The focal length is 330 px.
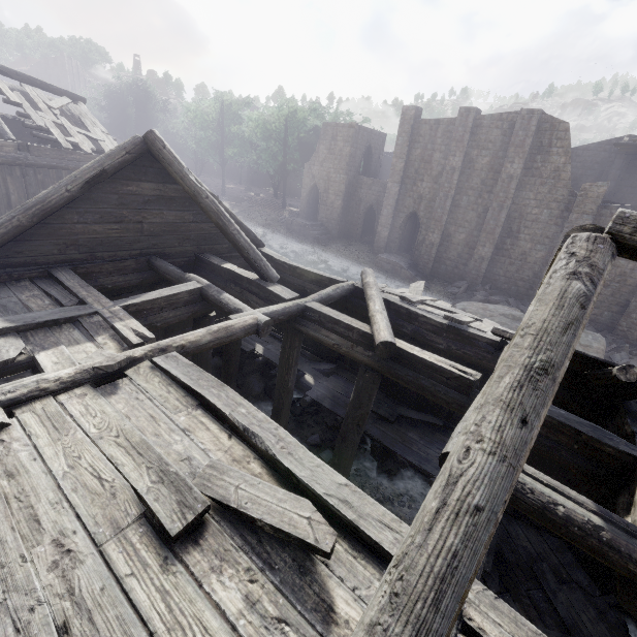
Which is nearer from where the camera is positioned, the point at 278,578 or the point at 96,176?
the point at 278,578

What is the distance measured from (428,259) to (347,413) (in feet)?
78.3

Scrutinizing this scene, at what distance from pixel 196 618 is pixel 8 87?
21.2 metres

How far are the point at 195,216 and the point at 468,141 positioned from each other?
23.8 m

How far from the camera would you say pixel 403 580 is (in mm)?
2032

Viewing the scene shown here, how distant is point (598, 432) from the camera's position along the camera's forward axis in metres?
5.37

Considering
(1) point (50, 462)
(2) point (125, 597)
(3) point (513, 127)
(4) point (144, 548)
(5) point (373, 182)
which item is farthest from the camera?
(5) point (373, 182)

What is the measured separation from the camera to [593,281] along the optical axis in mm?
3074

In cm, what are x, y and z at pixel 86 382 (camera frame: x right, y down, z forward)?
(-320, 87, 450)

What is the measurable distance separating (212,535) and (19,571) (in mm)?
1400

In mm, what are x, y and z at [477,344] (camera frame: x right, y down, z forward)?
(4020, 642, 8434)

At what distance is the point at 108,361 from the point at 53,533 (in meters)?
2.30

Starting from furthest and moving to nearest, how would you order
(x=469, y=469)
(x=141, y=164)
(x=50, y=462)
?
(x=141, y=164) → (x=50, y=462) → (x=469, y=469)

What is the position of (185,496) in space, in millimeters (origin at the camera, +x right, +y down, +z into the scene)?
(-1287, 1709, 3185)

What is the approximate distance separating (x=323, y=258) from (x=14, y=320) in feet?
89.8

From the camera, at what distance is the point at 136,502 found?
3.15m

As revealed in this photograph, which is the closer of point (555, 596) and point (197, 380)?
point (197, 380)

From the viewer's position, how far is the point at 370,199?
3313cm

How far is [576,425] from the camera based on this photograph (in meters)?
5.44

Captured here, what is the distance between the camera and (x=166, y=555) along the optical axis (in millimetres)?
2818

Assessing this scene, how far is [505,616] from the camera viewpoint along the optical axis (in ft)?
9.17

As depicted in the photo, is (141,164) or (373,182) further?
(373,182)

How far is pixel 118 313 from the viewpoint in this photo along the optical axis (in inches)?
246
